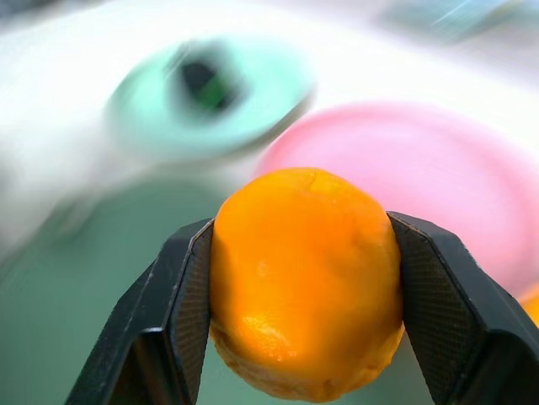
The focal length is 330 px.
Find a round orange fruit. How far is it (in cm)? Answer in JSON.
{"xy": [306, 294], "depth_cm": 7.4}
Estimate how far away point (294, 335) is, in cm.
7.2
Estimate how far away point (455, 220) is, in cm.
22.4
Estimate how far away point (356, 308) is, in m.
0.075
